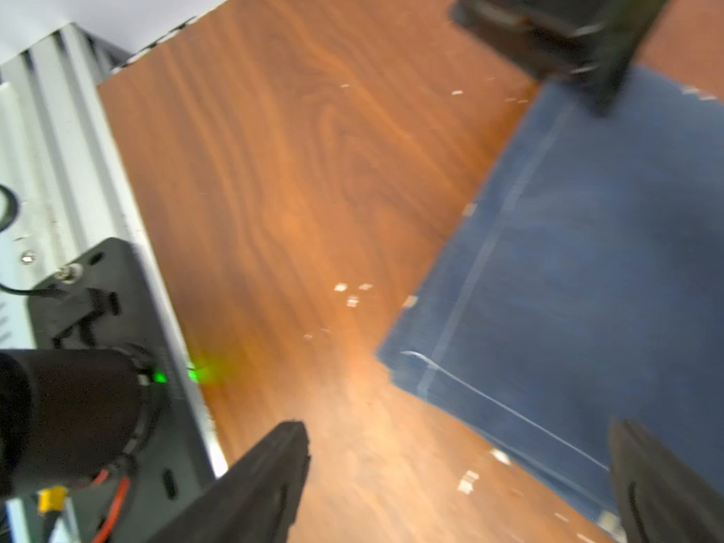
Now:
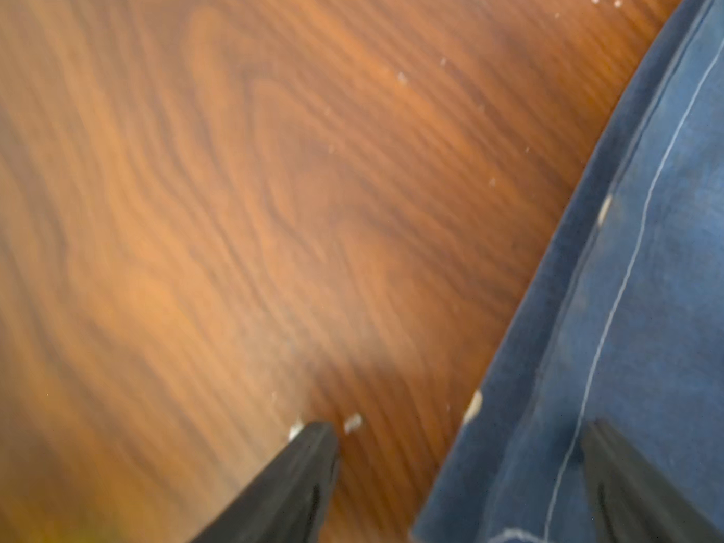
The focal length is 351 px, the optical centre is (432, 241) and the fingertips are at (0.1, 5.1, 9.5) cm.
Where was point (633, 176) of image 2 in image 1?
[488, 197]
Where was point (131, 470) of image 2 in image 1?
[274, 292]
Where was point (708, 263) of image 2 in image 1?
[528, 239]
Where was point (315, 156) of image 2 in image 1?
[366, 169]
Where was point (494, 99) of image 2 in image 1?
[452, 146]
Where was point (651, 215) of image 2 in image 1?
[502, 215]
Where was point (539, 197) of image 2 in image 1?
[466, 191]
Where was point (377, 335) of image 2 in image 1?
[381, 248]
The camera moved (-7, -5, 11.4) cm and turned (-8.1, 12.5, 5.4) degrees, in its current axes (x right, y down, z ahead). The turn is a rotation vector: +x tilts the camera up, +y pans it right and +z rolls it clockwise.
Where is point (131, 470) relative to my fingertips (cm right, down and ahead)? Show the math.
Match in image 1: (274, 292)
Lens distortion: small
Without the rotation = (274, 292) rotated by (8.1, -12.5, -5.4) degrees = (178, 266)
Disparity in y = 266 - 470 = -204 px
Pixels from centre = 266 - 241 = 25 px
Depth = (focal length * move down - pixels from centre * move ahead) / disparity = (351 * (-5) - 25 * 11.4) / (-204) = (-1755 - 285) / (-204) = -2040 / (-204) = 10.0 cm
Right of the camera ~ -8.6 cm
Down from the camera ~ 6.1 cm
Offset = (right, down, depth) - fingertips = (-8.6, 6.1, 10.0) - (0.1, 5.1, 9.5) = (-8.7, 1.0, 0.5) cm
Would the fingertips close on that exact spot? no
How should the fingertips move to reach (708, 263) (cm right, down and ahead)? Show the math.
Match in image 1: (528, 239)
Lens distortion: small
Without the rotation = (528, 239) rotated by (8.1, -12.5, -5.4) degrees = (447, 184)
Disparity in x = 447 - 708 = -261 px
Pixels from centre = 447 - 432 = 15 px
Depth = (focal length * move right - pixels from centre * move ahead) / disparity = (351 * (-7) - 15 * 11.4) / (-261) = (-2457 - 171) / (-261) = -2628 / (-261) = 10.1 cm
Right of the camera = (x - centre x) * depth / focal length = (708 - 432) * 10.1 / 351 = 7.9 cm
Down from the camera = (y - centre y) * depth / focal length = (263 - 241) * 10.1 / 351 = 0.6 cm
Offset = (right, down, depth) - fingertips = (7.9, 0.6, 10.1) - (0.1, 5.1, 9.5) = (7.8, -4.5, 0.6) cm
Would the fingertips close on that exact spot? no
